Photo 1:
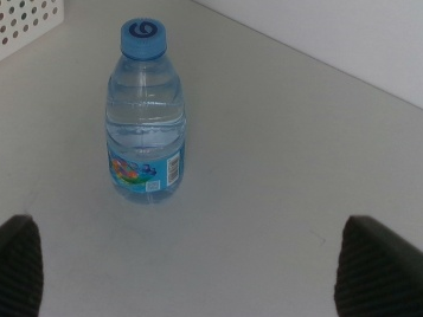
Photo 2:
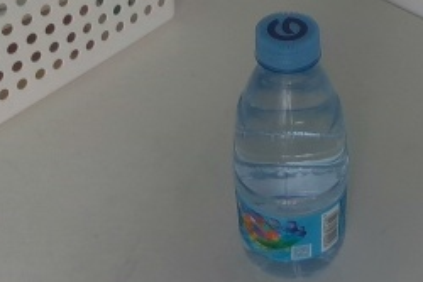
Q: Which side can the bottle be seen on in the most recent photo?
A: right
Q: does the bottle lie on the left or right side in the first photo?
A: left
